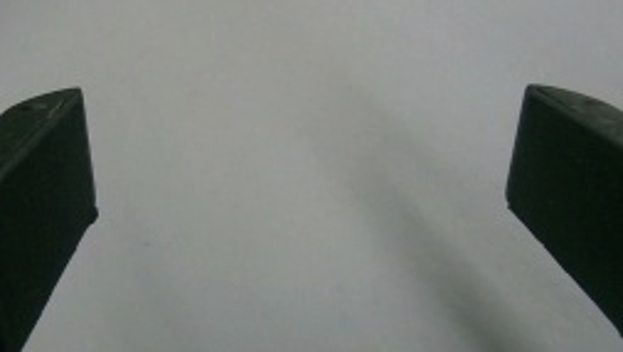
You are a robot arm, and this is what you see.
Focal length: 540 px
### What distance separates the point at (x=326, y=313) from the point at (x=225, y=20)? Answer in inches.
Close to 5.0 inches.

### Given the point at (x=225, y=20) and the point at (x=284, y=139), return the one closer to the camera.
The point at (x=284, y=139), it seems.

### camera distance: the point at (x=28, y=80) less than the point at (x=326, y=313)?
No

### I need to know: is the point at (x=619, y=48) over 13 inches from the camera?
No

### Compared with the point at (x=427, y=333), is the point at (x=227, y=244) closer to the camera?
No

### So how far is the point at (x=28, y=80) from the point at (x=284, y=139)? Answer in inches.
Roughly 5.4 inches in a straight line.

